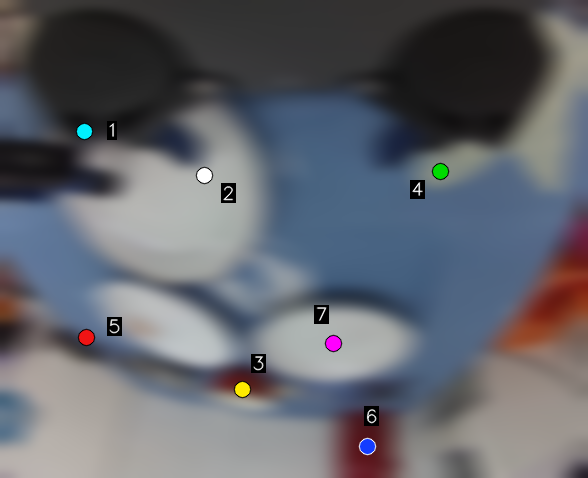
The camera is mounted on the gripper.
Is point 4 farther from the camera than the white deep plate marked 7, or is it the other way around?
white deep plate marked 7
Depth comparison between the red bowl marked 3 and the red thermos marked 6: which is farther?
red thermos
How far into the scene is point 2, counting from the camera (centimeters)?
17.9
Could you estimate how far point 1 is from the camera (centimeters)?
7.1
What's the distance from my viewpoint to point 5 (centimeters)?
49.1
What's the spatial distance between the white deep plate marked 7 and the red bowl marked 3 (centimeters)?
16.2
